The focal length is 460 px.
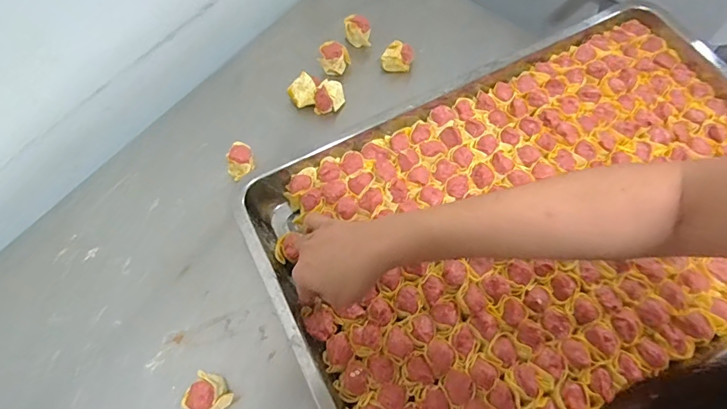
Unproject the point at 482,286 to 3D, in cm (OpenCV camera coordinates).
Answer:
(11.9, 8.2, 46.1)

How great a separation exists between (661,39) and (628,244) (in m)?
0.405

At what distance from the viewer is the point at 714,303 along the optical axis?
0.445 m

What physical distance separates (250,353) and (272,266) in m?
0.091

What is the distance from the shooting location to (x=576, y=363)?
425 millimetres

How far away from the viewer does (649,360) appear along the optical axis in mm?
426

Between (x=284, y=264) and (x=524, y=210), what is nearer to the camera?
(x=524, y=210)

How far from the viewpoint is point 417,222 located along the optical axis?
0.349m

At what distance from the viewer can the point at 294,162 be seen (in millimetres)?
520

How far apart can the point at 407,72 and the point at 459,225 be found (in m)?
0.341

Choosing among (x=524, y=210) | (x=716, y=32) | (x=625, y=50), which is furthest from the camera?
(x=716, y=32)

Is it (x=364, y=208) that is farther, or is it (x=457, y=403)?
(x=364, y=208)

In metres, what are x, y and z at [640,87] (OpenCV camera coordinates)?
(0.333, -0.141, 0.551)

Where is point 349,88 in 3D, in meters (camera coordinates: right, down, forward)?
(-0.019, -0.156, 0.616)

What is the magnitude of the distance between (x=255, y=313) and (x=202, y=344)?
0.198 feet

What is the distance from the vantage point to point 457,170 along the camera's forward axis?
0.516 m

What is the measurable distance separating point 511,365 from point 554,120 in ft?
0.938

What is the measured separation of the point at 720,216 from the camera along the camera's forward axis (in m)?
0.267

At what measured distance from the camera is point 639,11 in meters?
0.587

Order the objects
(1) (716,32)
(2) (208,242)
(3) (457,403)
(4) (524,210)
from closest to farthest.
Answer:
(4) (524,210) < (3) (457,403) < (2) (208,242) < (1) (716,32)

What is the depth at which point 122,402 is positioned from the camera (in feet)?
1.482

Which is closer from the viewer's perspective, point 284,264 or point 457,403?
point 457,403

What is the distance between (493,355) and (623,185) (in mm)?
206
